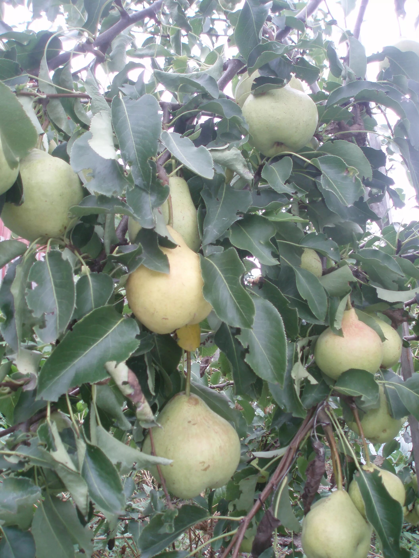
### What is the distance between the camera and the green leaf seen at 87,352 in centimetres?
I'd estimate 43.1 cm.

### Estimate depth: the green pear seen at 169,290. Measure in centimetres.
It's roughly 44.4 cm from the lens.

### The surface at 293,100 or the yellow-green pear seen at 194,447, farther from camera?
The surface at 293,100 is further away.

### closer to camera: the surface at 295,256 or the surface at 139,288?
The surface at 139,288 is the nearer one.

